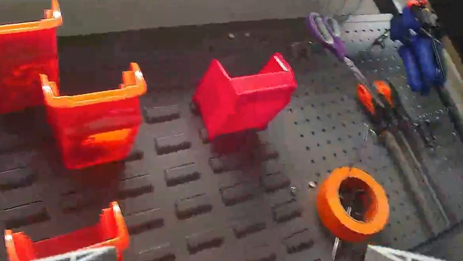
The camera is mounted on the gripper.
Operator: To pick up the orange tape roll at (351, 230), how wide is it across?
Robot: The width of the orange tape roll at (351, 230) is 4.5 inches.
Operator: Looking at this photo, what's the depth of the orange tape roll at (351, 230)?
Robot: The distance from the camera to the orange tape roll at (351, 230) is 22.7 inches.
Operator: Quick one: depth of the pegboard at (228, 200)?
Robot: In this image, the depth of the pegboard at (228, 200) is roughly 22.8 inches.
